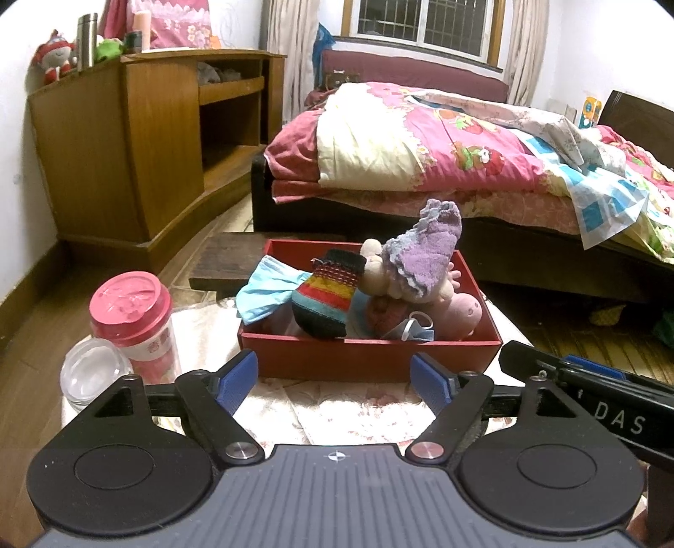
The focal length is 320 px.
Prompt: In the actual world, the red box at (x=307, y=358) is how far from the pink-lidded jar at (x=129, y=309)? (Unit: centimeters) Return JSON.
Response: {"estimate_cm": 18.1}

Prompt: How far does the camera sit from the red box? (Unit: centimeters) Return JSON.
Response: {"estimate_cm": 31.8}

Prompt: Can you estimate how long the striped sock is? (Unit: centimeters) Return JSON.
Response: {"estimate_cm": 8.7}

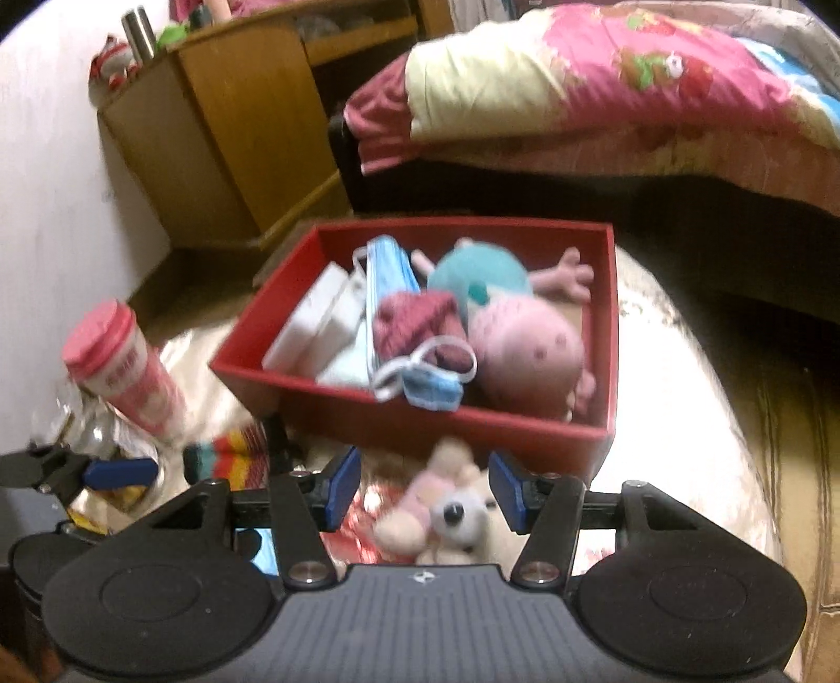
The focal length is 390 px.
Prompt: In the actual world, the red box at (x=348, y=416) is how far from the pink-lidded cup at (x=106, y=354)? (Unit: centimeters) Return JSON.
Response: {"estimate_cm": 19.9}

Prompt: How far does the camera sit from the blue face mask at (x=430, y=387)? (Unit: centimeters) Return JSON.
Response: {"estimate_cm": 20.0}

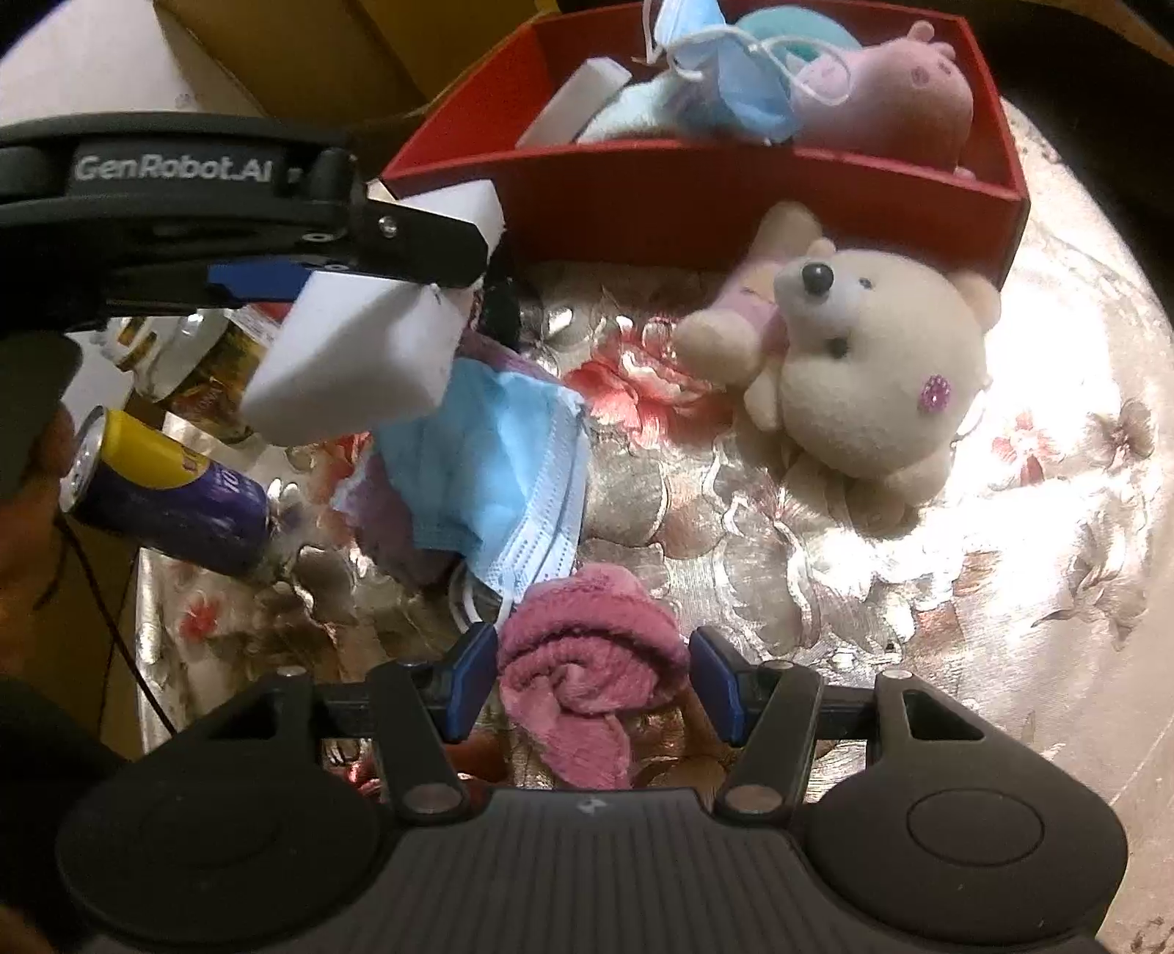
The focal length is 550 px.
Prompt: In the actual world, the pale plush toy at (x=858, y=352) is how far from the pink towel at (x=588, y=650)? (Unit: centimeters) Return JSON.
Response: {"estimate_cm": 11.6}

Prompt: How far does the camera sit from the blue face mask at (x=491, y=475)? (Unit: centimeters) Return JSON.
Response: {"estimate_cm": 18.2}

